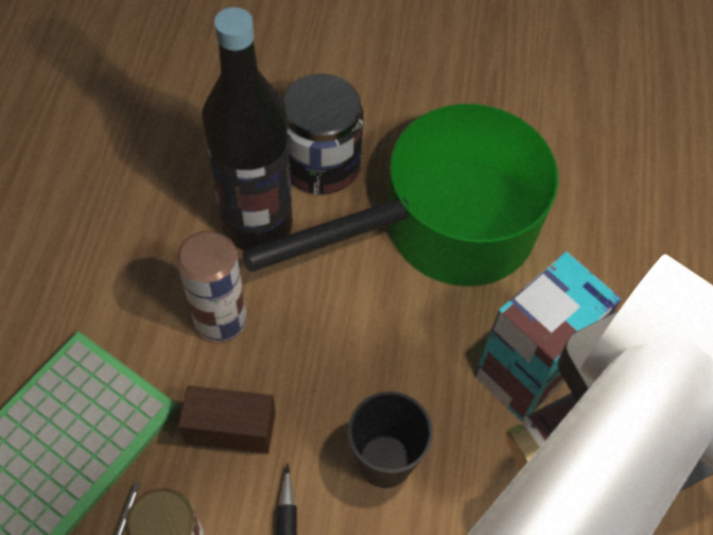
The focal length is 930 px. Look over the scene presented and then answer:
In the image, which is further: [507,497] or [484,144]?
[484,144]

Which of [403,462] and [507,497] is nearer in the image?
[507,497]

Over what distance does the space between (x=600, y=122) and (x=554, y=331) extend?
394 mm

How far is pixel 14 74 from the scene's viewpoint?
1094mm

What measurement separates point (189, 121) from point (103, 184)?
123 millimetres

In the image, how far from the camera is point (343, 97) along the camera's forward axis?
953 mm

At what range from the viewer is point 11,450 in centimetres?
85.7

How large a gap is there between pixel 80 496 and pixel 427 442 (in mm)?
315

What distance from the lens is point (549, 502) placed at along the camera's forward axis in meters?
0.355

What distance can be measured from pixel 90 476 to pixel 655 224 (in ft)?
2.103

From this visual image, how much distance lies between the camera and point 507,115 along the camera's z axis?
969 millimetres

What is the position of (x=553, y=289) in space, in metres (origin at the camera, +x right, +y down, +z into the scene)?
(0.172, 0.019, 0.805)

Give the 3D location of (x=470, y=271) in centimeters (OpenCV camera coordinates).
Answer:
(11.6, 0.4, 94.3)

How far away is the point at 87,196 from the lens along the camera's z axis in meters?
1.014

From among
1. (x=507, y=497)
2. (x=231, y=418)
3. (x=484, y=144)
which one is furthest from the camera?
(x=484, y=144)

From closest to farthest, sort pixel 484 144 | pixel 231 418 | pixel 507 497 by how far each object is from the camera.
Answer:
pixel 507 497, pixel 231 418, pixel 484 144

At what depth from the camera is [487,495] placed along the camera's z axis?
2.841 ft

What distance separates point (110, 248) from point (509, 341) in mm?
436

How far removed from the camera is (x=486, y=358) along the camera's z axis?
2.870ft

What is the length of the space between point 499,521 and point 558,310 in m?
0.462

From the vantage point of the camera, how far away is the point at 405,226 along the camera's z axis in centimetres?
93.4

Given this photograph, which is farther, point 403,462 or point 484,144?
point 484,144

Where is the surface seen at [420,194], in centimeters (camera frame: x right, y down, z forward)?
(7.1, -8.0, 102.4)
